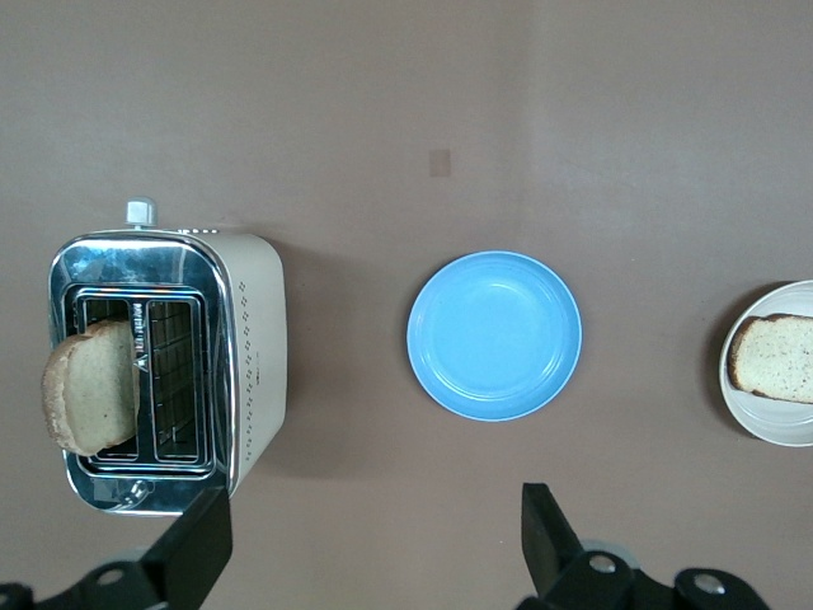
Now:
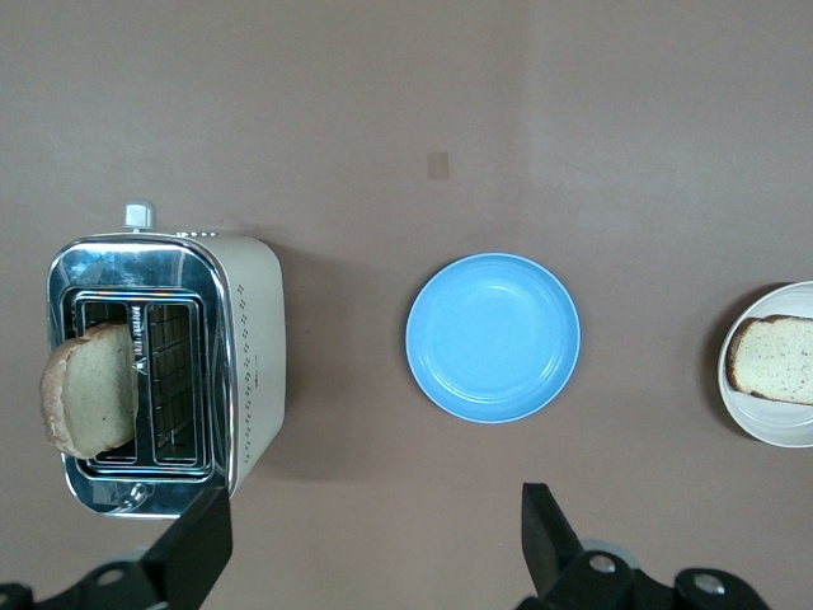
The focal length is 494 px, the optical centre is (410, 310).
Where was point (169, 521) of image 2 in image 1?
[170, 519]
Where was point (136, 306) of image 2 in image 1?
[138, 303]
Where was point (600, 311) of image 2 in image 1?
[601, 310]
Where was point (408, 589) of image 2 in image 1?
[408, 586]
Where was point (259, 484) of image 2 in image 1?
[260, 482]
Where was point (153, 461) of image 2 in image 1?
[154, 459]
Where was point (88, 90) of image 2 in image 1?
[89, 87]
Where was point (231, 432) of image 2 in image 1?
[233, 429]
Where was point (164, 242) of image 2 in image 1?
[166, 238]
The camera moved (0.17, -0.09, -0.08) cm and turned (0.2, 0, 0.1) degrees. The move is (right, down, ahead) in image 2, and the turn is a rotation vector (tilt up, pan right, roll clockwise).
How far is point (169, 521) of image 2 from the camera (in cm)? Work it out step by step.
In image 1: (170, 519)
Lens distortion: small
Without the rotation = (170, 519) rotated by (-0.2, 0, -0.1) degrees = (170, 521)
Parallax in x = 170 - 169 = 1 px, too small to triangulate
Depth ≈ 62.4 cm
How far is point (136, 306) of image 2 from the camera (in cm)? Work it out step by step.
In image 1: (138, 303)
Lens distortion: small
Without the rotation = (138, 303) rotated by (-0.2, 0, -0.1) degrees = (138, 305)
Parallax in x = 138 - 136 = 2 px, too small to triangulate
Depth ≈ 39.7 cm
